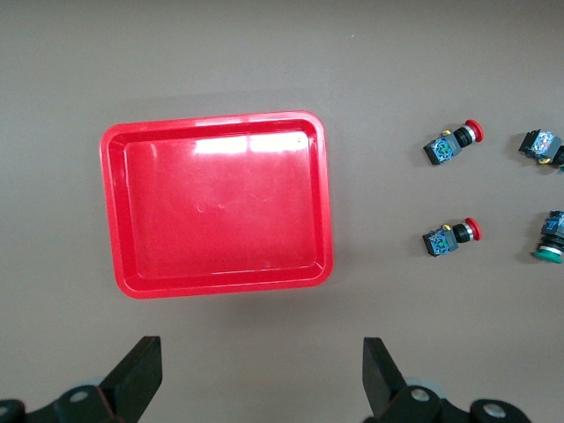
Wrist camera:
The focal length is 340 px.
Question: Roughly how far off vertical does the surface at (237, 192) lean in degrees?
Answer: 90°

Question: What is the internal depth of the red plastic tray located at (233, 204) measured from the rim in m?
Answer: 0.033 metres

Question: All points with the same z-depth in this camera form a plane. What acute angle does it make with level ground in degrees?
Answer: 5°

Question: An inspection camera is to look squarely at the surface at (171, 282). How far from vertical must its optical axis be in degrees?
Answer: 71°

